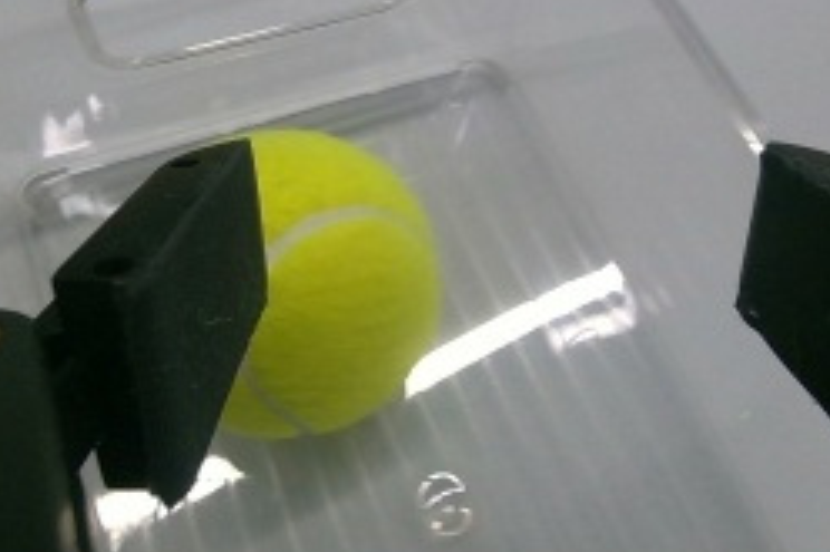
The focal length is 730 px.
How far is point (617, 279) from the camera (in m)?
0.215
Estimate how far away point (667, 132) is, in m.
0.243
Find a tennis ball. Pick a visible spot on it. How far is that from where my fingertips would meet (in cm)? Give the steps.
Where the fingertips would meet: at (490, 223), depth ≈ 10.8 cm
Tennis ball: at (343, 339), depth ≈ 14.3 cm
Ahead = object depth − fingertip depth = 14.3 − 10.8 = 3.5 cm
Right of the fingertips ≈ -2.7 cm
Down from the fingertips ≈ 2.1 cm
Straight-line distance = √(ahead² + right² + down²) = √(3.5² + (-2.7)² + 2.1²) = 4.9 cm
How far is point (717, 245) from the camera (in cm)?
22.6
